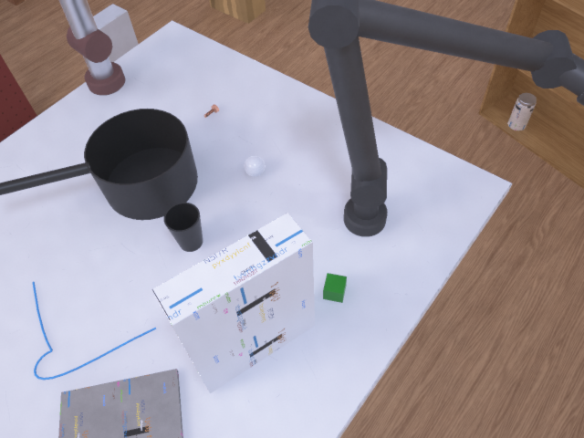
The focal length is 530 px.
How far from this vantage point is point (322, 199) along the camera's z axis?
42.05 inches

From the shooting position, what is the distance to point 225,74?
1.30m

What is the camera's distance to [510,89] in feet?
7.79

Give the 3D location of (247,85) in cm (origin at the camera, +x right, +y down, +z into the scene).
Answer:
(-10.6, -32.1, 127.5)

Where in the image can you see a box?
(243, 301)

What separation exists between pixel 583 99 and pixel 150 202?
764 millimetres

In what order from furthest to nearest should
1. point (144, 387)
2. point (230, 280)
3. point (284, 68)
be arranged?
point (284, 68)
point (144, 387)
point (230, 280)

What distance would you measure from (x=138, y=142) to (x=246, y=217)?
12.00 inches

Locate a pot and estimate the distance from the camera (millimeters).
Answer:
(130, 161), 1147 millimeters

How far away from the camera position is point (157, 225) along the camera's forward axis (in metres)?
1.05

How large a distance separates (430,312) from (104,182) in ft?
4.08

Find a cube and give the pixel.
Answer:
(334, 287)

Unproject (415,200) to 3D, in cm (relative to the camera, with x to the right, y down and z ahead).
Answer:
(24.5, -3.7, 105.6)

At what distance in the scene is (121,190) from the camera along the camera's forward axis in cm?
97.8

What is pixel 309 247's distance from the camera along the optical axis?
2.299 feet

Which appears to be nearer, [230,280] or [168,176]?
[230,280]

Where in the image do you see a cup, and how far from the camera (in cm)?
(183, 221), 100.6 cm

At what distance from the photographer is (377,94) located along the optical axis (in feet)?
8.07

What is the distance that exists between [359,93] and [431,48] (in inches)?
4.52

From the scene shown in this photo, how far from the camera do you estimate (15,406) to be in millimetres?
857

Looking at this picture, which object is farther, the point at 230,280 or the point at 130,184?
the point at 130,184
